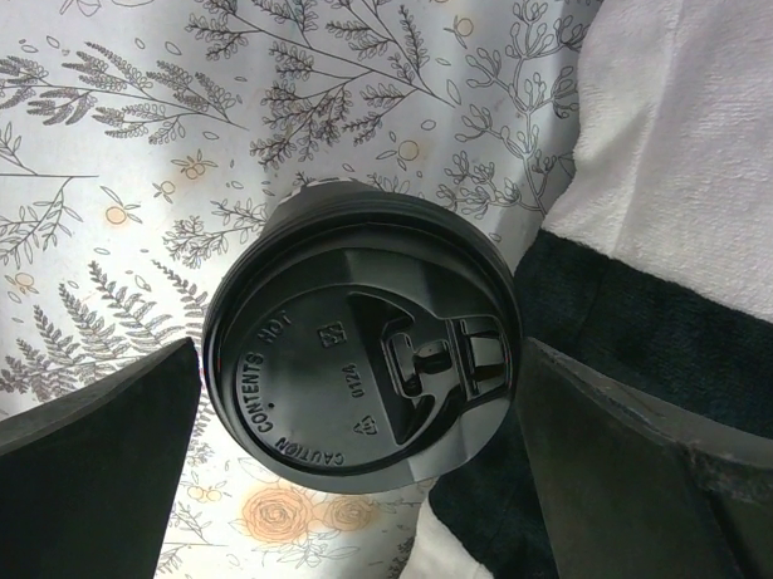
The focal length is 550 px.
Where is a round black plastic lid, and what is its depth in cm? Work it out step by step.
Position in the image: (362, 353)
Endpoints: (212, 304), (516, 383)
Size in the image = √((516 - 212)² + (383 - 304)²) = 314 px
Actual size ≈ 8.1 cm
Depth = focal length · actual size / size in the image = 550 · 8.1 / 314 = 14.2 cm
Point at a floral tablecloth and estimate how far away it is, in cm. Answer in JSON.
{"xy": [8, 165], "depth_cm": 23.4}
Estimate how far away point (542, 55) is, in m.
0.230
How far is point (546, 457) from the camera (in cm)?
12.3
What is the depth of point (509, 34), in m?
0.227
